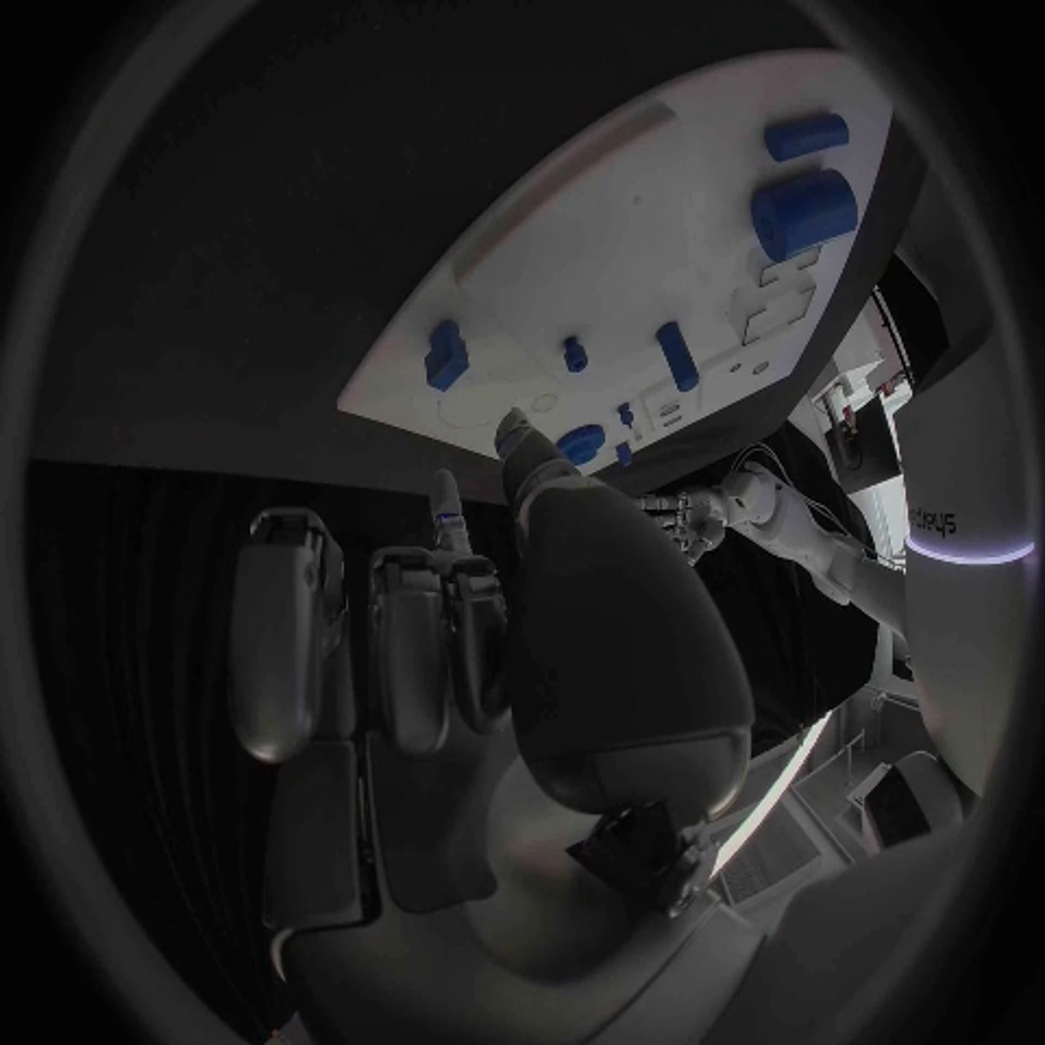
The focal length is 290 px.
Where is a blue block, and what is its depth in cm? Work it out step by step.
Position in the image: (447, 358)
Edge pixels: (440, 324), (450, 386)
Size in the image = sqrt((450 - 440)^2 + (386 - 324)^2) = 63 px
Physical size ≈ 2.9 cm
Depth = focal length * physical size / size in the image = 290 * 2.9 / 63 = 13.3 cm
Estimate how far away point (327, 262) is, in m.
0.095
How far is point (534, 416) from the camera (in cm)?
25.9
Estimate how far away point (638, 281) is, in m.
0.130
